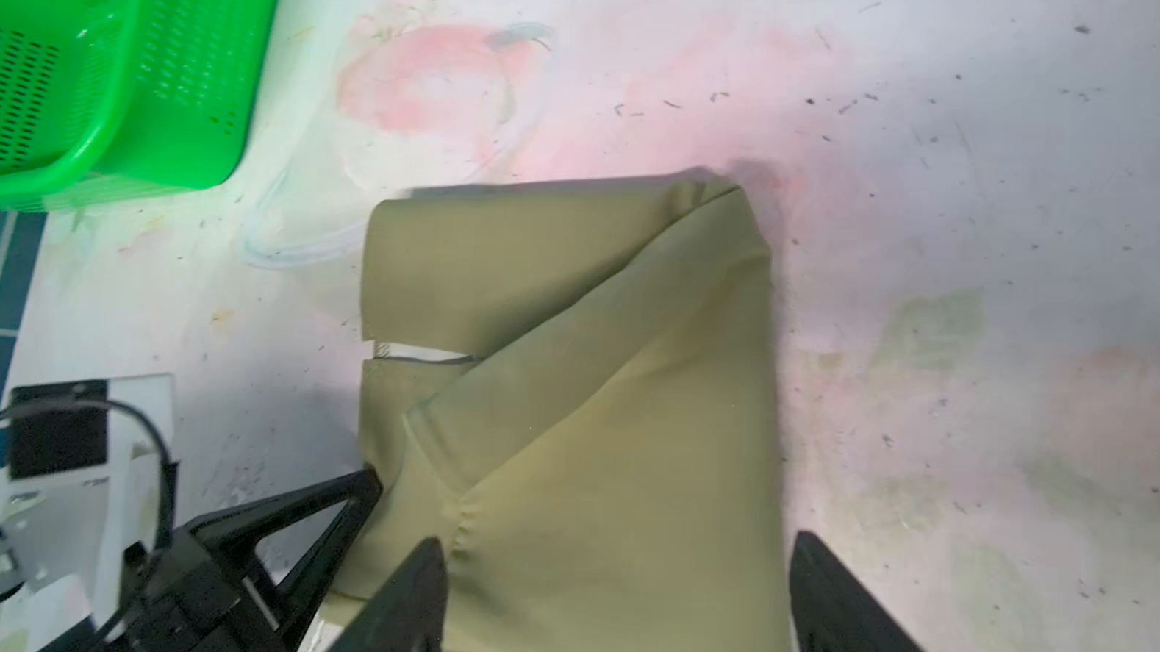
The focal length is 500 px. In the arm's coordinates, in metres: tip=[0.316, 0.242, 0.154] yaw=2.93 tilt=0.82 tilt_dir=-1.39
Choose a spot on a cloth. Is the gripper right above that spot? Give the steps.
Cloth: pixel (581, 456)
Where the gripper would land: (721, 479)
Error right in the image ≈ -0.064 m
Error up in the image ≈ 0.007 m
Image right, in the arm's axes = (cos(yaw), sin(yaw)) = (cos(2.93), sin(2.93)) = (-0.978, 0.210)
Image up, in the arm's axes = (-sin(yaw), cos(yaw)) = (-0.210, -0.978)
Move = error right * image right + error up * image up = -0.064 * (-0.978, 0.210) + 0.007 * (-0.210, -0.978) = (0.061, -0.020) m
New position = tip + move = (0.316, 0.242) + (0.061, -0.020) = (0.377, 0.222) m
Distance to move = sqrt(0.061^2 + (-0.020)^2) = 0.064 m
Lined up (within 0.02 m)? 0.064 >= 0.02, so no
